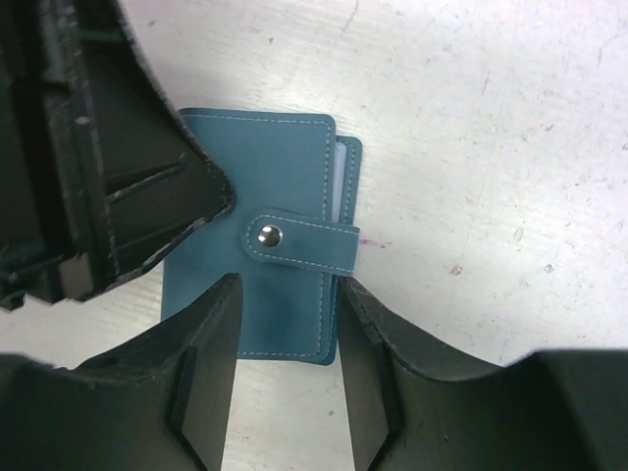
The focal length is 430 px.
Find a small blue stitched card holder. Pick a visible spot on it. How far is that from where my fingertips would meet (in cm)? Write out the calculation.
Where the fingertips would meet: pixel (288, 287), depth ≈ 14.9 cm
Small blue stitched card holder: pixel (284, 240), depth ≈ 17.6 cm
Ahead = object depth - fingertip depth = 17.6 - 14.9 = 2.7 cm
Right of the fingertips ≈ -0.2 cm
Down from the fingertips ≈ -1.6 cm
Straight-line distance = √(ahead² + right² + down²) = √(2.7² + (-0.2)² + (-1.6)²) = 3.1 cm
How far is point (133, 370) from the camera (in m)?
0.068
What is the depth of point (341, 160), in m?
0.184
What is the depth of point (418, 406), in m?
0.056
